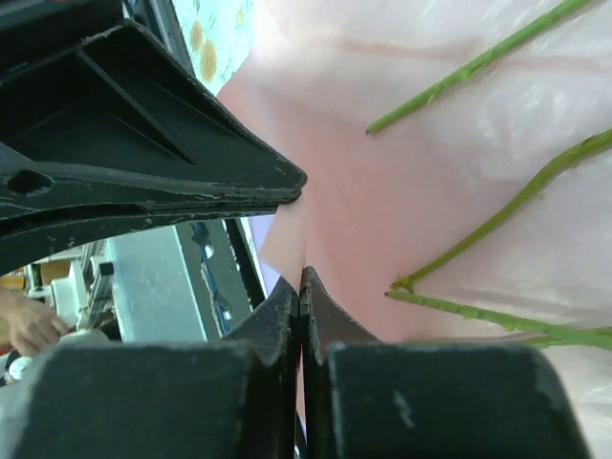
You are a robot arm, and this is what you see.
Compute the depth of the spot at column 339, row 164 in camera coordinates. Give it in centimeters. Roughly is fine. 24 cm
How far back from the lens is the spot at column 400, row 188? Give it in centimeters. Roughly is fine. 20 cm
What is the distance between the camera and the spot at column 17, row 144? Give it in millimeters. 106 mm
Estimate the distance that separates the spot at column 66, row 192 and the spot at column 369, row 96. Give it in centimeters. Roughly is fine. 16 cm
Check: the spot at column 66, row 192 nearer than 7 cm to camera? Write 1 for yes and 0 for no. 0
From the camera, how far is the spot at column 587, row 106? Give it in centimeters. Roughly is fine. 13 cm
